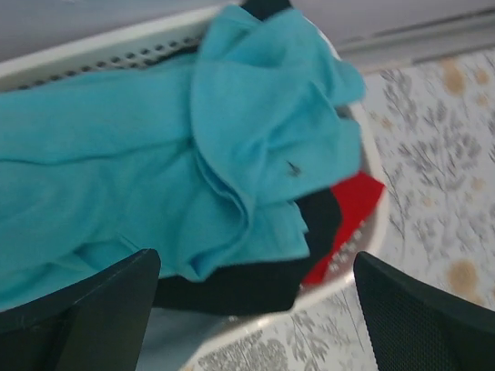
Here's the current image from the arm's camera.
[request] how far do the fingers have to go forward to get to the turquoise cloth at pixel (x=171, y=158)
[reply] 9.2 centimeters
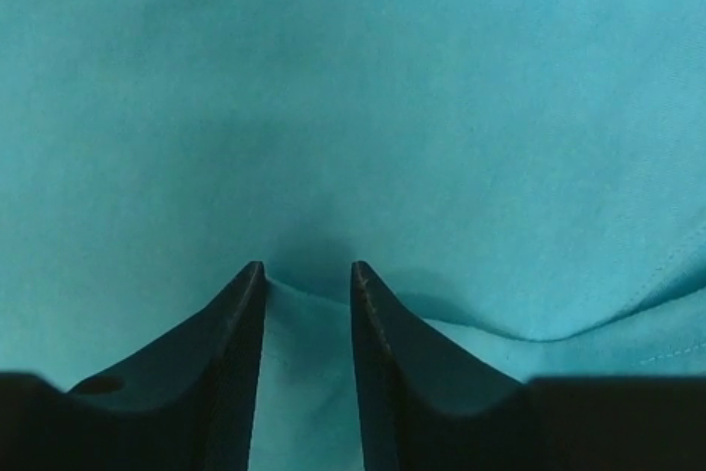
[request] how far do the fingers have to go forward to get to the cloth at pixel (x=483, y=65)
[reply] 3.3 centimeters
